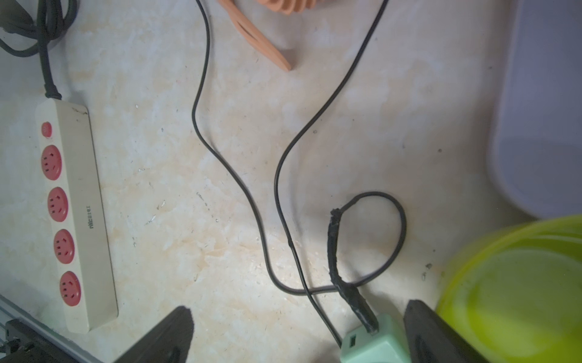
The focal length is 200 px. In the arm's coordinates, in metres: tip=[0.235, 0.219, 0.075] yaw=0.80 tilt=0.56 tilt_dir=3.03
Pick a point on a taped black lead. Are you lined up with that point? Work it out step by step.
Taped black lead: pixel (332, 248)
Going straight down, the gripper lands at: (320, 262)
Gap right in the image ≈ 0.012 m
Gap up in the image ≈ 0.016 m
Image right, in the arm's axes = (cos(yaw), sin(yaw)) = (cos(0.80), sin(0.80)) = (0.697, 0.717)
Image up, in the arm's axes = (-sin(yaw), cos(yaw)) = (-0.717, 0.697)
Move = gap right × image right + gap up × image up = 0.012 × (0.697, 0.717) + 0.016 × (-0.717, 0.697) = (-0.003, 0.020) m
Goal = tip + move = (0.235, 0.219) + (-0.003, 0.020) = (0.232, 0.239) m
Length of the move = √((-0.003)² + 0.020²) = 0.02022 m
Lined up (within 0.02 m)? 0.02022 ≥ 0.02, so no
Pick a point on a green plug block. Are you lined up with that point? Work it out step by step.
Green plug block: pixel (372, 344)
Going straight down, the gripper lands at: (320, 262)
Gap right in the image ≈ 0.037 m
Gap up in the image ≈ -0.037 m
Image right, in the arm's axes = (cos(yaw), sin(yaw)) = (cos(0.80), sin(0.80)) = (0.697, 0.717)
Image up, in the arm's axes = (-sin(yaw), cos(yaw)) = (-0.717, 0.697)
Move = gap right × image right + gap up × image up = 0.037 × (0.697, 0.717) + (-0.037) × (-0.717, 0.697) = (0.052, 0.001) m
Goal = tip + move = (0.235, 0.219) + (0.052, 0.001) = (0.287, 0.220) m
Length of the move = √(0.052² + 0.001²) = 0.052 m
Lined up (within 0.02 m)? 0.052 ≥ 0.02, so no
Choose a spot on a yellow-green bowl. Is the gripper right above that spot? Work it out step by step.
Yellow-green bowl: pixel (516, 289)
Going straight down, the gripper lands at: (320, 262)
Gap right in the image ≈ 0.109 m
Gap up in the image ≈ 0.003 m
Image right, in the arm's axes = (cos(yaw), sin(yaw)) = (cos(0.80), sin(0.80)) = (0.697, 0.717)
Image up, in the arm's axes = (-sin(yaw), cos(yaw)) = (-0.717, 0.697)
Move = gap right × image right + gap up × image up = 0.109 × (0.697, 0.717) + 0.003 × (-0.717, 0.697) = (0.074, 0.080) m
Goal = tip + move = (0.235, 0.219) + (0.074, 0.080) = (0.309, 0.299) m
Length of the move = √(0.074² + 0.080²) = 0.109 m
Lined up (within 0.02 m)? 0.109 ≥ 0.02, so no
